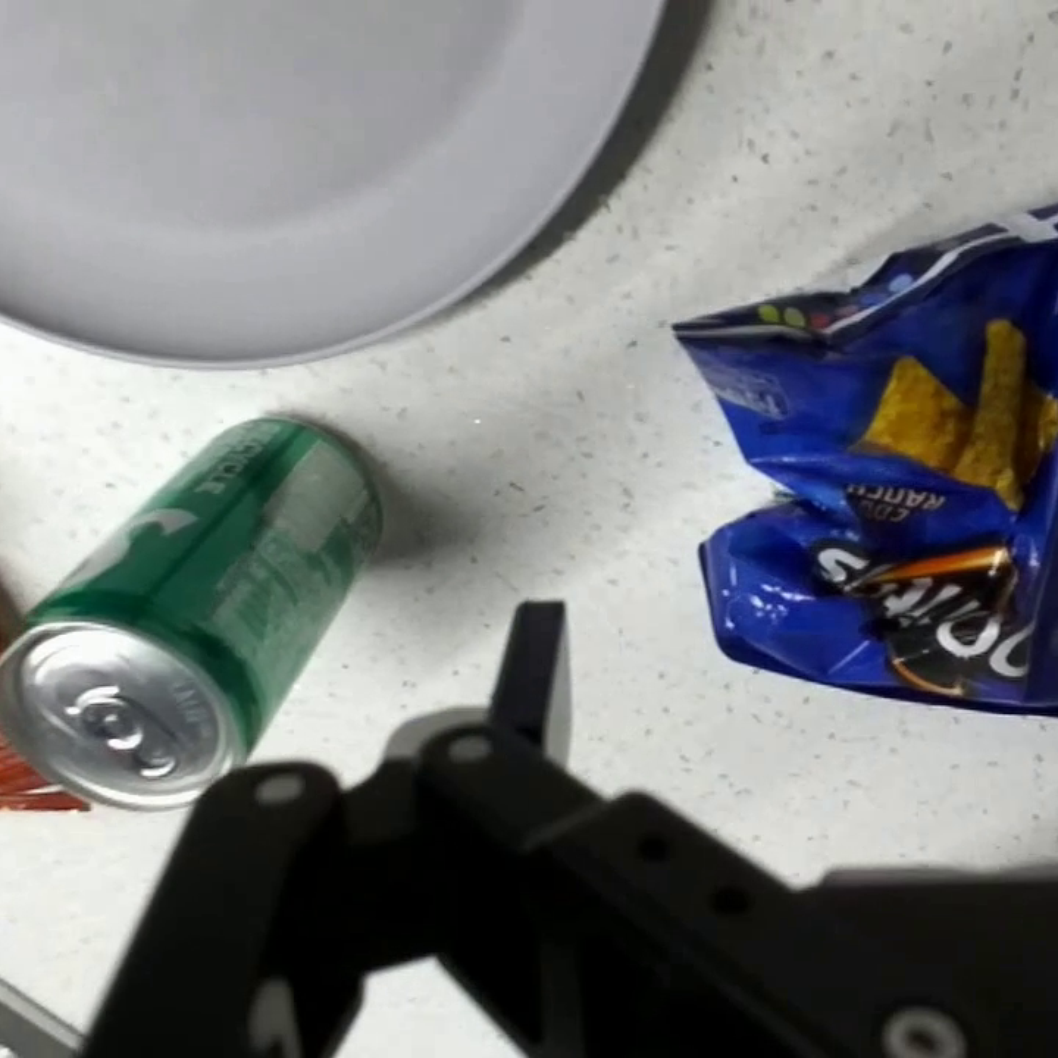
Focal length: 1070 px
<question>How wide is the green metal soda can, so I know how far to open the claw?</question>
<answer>0.054 m</answer>
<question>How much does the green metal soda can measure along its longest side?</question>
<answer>0.110 m</answer>
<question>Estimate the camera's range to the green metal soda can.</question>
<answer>0.240 m</answer>
